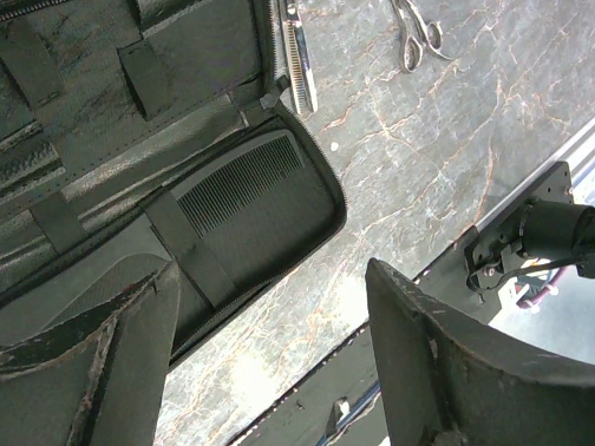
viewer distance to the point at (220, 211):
29.1 cm
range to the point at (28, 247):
22.9 cm
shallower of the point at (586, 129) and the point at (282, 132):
The point at (282, 132)
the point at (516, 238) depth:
49.7 cm
